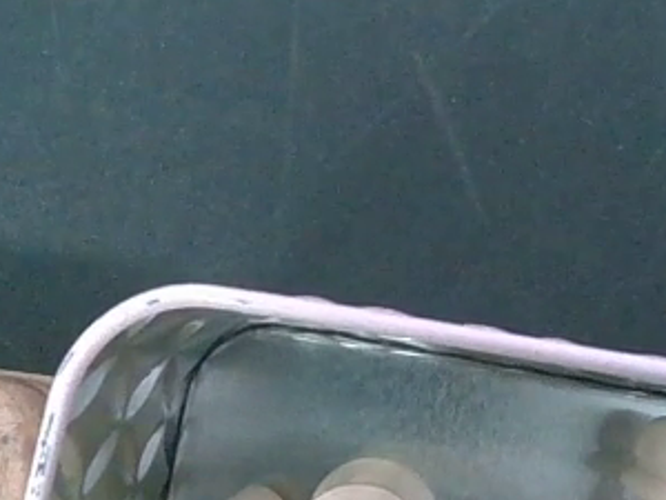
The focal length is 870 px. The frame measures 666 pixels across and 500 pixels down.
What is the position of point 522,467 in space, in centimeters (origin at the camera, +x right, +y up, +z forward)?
(2.7, -3.0, 11.8)

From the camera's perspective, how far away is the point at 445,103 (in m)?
0.13

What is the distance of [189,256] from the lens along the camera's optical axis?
0.13 m

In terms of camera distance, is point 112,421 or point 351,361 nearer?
point 112,421

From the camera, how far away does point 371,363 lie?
0.12m

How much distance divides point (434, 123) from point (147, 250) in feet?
0.15

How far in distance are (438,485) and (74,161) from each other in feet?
0.24

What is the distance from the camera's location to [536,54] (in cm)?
13.2

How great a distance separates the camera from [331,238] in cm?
13.0

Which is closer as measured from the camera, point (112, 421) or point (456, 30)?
point (112, 421)

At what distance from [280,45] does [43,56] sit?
3.7 cm

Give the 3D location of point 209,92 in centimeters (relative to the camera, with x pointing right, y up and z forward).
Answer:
(-1.8, 2.3, 13.6)

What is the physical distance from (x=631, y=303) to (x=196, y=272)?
0.06 m

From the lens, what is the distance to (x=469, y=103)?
132 millimetres

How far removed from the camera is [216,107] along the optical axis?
0.445ft

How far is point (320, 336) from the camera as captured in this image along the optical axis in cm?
12.4

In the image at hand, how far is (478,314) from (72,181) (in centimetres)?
6.4

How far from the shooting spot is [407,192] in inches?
5.14

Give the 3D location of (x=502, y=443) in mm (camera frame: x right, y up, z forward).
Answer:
(24, -27, 119)

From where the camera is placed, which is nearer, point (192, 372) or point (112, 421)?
point (112, 421)

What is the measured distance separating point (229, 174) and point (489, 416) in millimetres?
53
